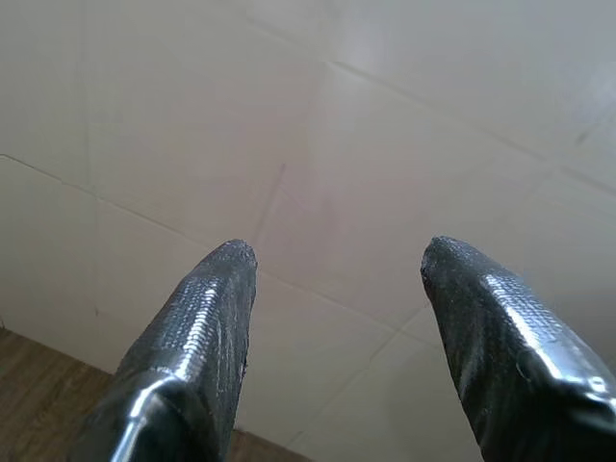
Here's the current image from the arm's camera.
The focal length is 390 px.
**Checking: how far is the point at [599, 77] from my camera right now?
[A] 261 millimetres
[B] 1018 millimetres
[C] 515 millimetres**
A

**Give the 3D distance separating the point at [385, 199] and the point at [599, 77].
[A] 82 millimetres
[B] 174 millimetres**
B

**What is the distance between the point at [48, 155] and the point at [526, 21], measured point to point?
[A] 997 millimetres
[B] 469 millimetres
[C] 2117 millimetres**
B

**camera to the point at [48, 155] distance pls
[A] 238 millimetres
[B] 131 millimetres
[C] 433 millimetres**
C

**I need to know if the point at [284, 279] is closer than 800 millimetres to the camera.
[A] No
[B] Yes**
B

